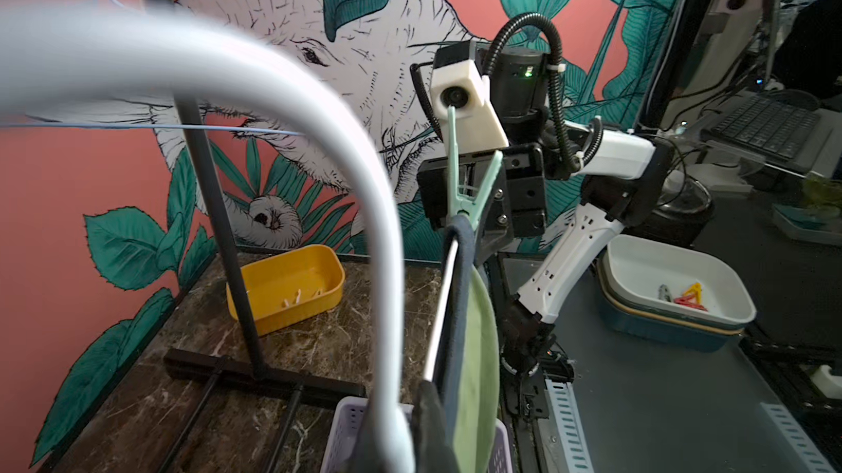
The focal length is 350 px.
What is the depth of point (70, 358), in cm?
59.3
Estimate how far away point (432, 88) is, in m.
0.234
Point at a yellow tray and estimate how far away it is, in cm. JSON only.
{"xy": [305, 310], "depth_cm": 74.5}
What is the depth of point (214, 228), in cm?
45.5
